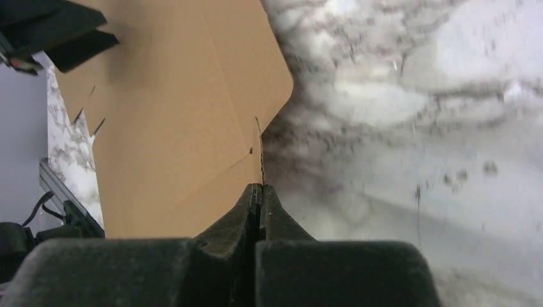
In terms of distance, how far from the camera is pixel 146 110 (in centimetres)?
32.2

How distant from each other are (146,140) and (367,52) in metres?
0.263

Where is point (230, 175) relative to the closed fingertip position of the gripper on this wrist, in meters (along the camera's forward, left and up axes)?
(0.082, 0.031, 0.002)

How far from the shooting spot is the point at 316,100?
0.190m

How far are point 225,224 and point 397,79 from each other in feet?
0.419

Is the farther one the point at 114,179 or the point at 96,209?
the point at 96,209

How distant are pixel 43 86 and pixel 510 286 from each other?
81.0 cm

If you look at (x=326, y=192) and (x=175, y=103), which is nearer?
(x=326, y=192)

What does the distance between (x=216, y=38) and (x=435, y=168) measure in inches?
7.59

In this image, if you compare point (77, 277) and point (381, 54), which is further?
point (381, 54)

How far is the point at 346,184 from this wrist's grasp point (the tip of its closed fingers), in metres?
0.063

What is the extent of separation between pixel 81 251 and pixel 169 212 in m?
0.287

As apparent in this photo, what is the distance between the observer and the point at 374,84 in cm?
16.5

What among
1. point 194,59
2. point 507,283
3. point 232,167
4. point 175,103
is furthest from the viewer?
point 175,103

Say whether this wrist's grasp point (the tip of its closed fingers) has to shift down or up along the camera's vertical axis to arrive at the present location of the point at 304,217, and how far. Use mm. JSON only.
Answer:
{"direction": "down", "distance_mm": 27}

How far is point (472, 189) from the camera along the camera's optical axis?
0.140 metres

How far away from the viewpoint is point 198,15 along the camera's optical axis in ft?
0.817

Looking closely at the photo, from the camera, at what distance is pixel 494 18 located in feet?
0.423

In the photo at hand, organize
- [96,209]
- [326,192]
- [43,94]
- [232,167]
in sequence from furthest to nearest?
[43,94]
[96,209]
[232,167]
[326,192]

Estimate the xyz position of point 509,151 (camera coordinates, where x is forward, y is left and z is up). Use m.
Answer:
(0.130, -0.112, 0.002)

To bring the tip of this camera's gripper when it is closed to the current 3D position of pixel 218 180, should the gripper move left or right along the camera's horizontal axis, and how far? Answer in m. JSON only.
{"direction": "left", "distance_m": 0.042}

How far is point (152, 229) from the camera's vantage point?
1.061 feet

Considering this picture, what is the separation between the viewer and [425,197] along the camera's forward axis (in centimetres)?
15.4

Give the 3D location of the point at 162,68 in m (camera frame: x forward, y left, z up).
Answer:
(0.293, 0.117, 0.092)

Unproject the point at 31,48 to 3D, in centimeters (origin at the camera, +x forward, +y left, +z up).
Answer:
(23.8, 20.9, 9.2)

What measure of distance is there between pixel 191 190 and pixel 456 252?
0.712 ft

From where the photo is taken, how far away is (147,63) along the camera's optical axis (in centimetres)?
31.3
